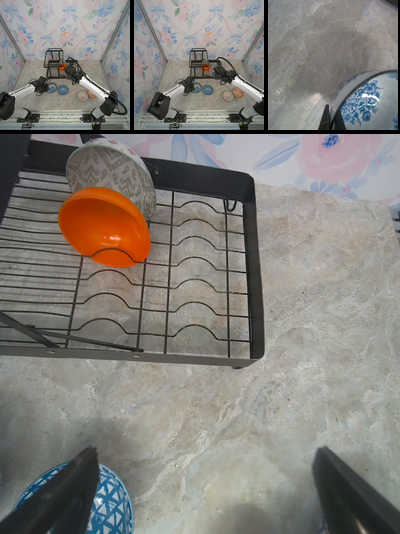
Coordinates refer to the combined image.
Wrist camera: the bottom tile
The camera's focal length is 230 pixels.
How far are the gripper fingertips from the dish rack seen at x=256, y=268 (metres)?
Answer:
0.281
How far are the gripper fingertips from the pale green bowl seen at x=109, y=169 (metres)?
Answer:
0.333
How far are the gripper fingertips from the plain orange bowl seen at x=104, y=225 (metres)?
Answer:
0.323
